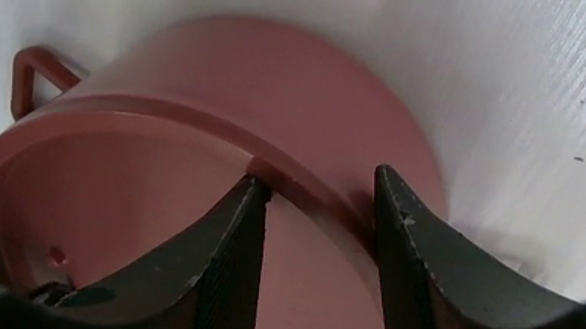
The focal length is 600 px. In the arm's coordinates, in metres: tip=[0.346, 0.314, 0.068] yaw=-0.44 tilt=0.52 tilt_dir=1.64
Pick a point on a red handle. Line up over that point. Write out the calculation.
Red handle: at (32, 61)
Going straight down, the gripper lands at: (318, 173)
Gap right in the picture ≈ -0.134 m
Gap up in the picture ≈ -0.007 m, after correcting for the viewing angle (in raw pixels, the point is above the landing spot)
Picture right, in the arm's axes = (cos(yaw), sin(yaw)) = (cos(-0.44), sin(-0.44)) = (0.905, -0.426)
Picture up, in the arm's axes = (-sin(yaw), cos(yaw)) = (0.426, 0.905)
Move = gap right * picture right + gap up * picture up = -0.134 * (0.905, -0.426) + (-0.007) * (0.426, 0.905) = (-0.124, 0.051) m
Target = tip + move = (0.346, 0.314) + (-0.124, 0.051) = (0.222, 0.365) m
Distance to move = sqrt((-0.124)^2 + 0.051^2) = 0.134 m
Lined up before the move (within 0.02 m)? 0.134 >= 0.02, so no
